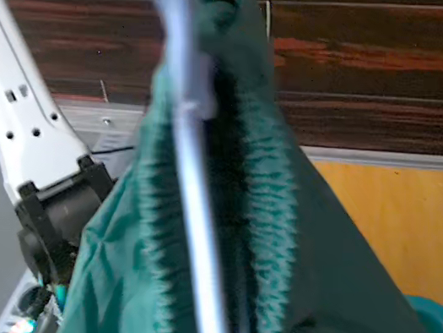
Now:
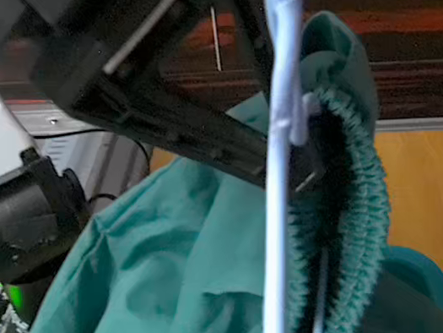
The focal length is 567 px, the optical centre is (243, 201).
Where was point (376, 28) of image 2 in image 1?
[426, 66]
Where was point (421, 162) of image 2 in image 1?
out of view
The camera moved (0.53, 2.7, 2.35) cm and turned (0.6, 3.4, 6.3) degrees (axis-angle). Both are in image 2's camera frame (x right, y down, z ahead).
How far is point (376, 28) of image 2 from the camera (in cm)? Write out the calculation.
Same point in image 1: (426, 66)
Lens distortion: small, but non-square pixels can throw off triangulation
Depth ≈ 67.0 cm
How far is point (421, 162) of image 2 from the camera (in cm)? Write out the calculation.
Same point in image 1: out of view, so can't triangulate
Depth ≈ 61.5 cm
